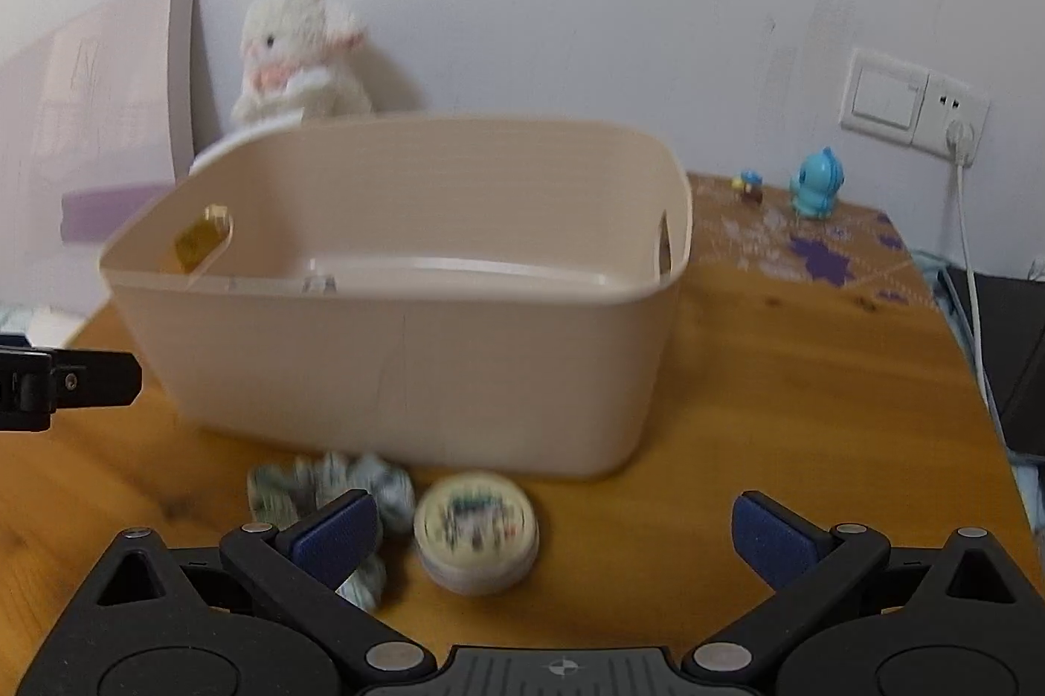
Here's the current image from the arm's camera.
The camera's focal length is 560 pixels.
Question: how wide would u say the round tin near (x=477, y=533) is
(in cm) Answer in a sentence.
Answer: In reality, the round tin near (x=477, y=533) is 5.5 cm wide.

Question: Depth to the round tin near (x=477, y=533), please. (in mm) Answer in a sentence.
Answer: The camera sees the round tin near (x=477, y=533) at a depth of 229 mm.

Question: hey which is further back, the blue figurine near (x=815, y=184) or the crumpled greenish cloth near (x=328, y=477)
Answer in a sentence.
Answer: Of the blue figurine near (x=815, y=184) and the crumpled greenish cloth near (x=328, y=477), the more remote from the camera is the blue figurine.

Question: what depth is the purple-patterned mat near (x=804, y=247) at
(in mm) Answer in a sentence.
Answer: The camera sees the purple-patterned mat near (x=804, y=247) at a depth of 471 mm.

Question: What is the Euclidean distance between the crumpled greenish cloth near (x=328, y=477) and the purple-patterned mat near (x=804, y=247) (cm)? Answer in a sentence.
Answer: The distance of the crumpled greenish cloth near (x=328, y=477) from the purple-patterned mat near (x=804, y=247) is about 43.5 cm.

